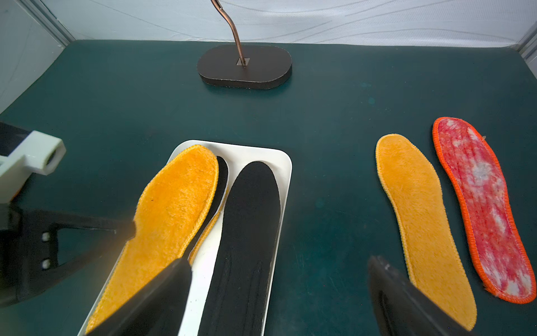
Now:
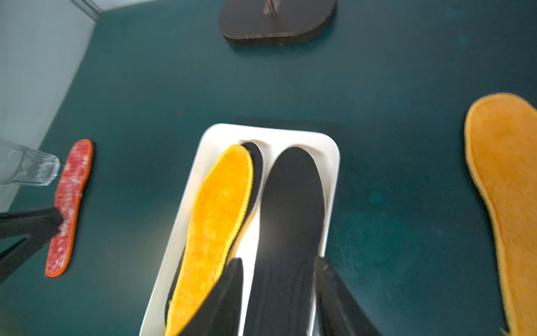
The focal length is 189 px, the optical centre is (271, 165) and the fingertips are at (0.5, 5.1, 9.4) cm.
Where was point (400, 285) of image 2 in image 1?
[340, 271]
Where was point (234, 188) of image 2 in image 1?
[197, 188]
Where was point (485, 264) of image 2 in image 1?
[395, 245]
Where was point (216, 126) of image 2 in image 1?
[187, 141]
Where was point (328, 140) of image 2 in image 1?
[285, 157]
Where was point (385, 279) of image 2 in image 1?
[328, 268]
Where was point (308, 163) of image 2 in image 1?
[268, 175]
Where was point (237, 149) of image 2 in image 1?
[203, 151]
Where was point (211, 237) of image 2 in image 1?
[164, 238]
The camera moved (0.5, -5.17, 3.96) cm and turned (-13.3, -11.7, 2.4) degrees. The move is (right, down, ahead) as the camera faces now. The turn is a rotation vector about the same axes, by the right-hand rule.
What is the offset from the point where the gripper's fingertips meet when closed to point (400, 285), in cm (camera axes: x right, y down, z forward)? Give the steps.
In image 1: (340, 271)
Lens distortion: small
With the camera's turn undone = (340, 271) rotated by (13.3, 11.7, -2.4) degrees = (382, 223)
Shift in y = 223 - 285 = -62 px
Pixels from centre = 223 - 165 = 58 px
Depth = (focal length * move down - pixels from centre * move ahead) / shift = (189 * (-5.17) - 58 * 3.96) / (-62) = (-977.13 - 229.68) / (-62) = -1206.81 / (-62) = 19.5 cm
Right of the camera ≈ 13.4 cm
Down from the camera ≈ 11.6 cm
Offset = (right, down, depth) - fingertips = (13.4, 11.6, 19.5) - (0.5, 5.1, 9.4) = (12.9, 6.5, 10.1) cm
Between the fingers? no
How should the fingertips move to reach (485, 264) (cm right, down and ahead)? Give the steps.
In image 1: (395, 245)
Lens distortion: small
With the camera's turn undone = (395, 245) rotated by (13.3, 11.7, -2.4) degrees = (450, 200)
Shift in y = 200 - 264 = -64 px
Pixels from centre = 200 - 165 = 35 px
Depth = (focal length * move down - pixels from centre * move ahead) / shift = (189 * (-5.17) - 35 * 3.96) / (-64) = (-977.13 - 138.6) / (-64) = -1115.73 / (-64) = 17.4 cm
Right of the camera ≈ 19.9 cm
Down from the camera ≈ 8.7 cm
Offset = (right, down, depth) - fingertips = (19.9, 8.7, 17.4) - (0.5, 5.1, 9.4) = (19.4, 3.6, 8.0) cm
Between the fingers? no
